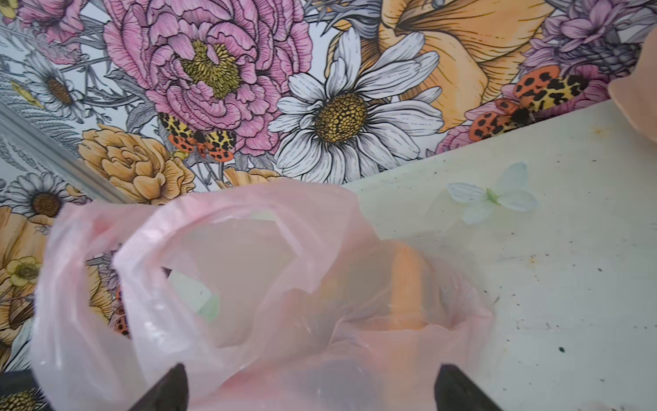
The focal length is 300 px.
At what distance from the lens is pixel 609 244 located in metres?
0.325

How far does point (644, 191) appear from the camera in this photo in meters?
0.340

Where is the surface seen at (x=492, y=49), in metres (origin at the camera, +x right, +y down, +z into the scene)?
(0.220, -0.196, 0.417)

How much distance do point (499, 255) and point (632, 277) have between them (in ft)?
0.365

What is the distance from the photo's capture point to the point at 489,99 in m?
0.467

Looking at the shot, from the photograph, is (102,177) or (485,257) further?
(102,177)

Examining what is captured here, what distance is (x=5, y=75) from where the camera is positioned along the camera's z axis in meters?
0.543

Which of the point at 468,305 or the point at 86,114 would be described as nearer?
the point at 468,305

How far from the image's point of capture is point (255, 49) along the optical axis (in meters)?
0.453

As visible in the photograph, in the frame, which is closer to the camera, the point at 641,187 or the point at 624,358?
the point at 624,358

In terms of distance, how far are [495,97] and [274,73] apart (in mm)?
341

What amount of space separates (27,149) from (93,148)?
0.447ft

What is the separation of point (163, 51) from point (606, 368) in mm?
664

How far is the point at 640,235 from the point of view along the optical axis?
317 millimetres

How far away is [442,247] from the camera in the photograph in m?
0.419

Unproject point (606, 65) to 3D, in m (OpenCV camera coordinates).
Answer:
(0.365, -0.173, 0.418)

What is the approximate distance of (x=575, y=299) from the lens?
31.1 cm

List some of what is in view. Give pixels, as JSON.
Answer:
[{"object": "fake fruits", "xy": [405, 290]}]
